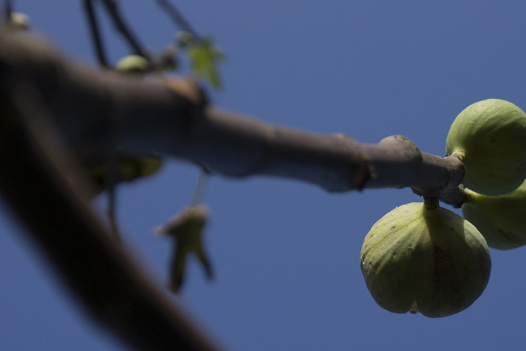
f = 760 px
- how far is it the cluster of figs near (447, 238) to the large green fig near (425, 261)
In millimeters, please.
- My estimate is 12 mm.
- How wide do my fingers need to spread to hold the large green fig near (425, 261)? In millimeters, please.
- I'd say 39 mm.
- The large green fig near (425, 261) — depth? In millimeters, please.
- It's about 282 mm away.
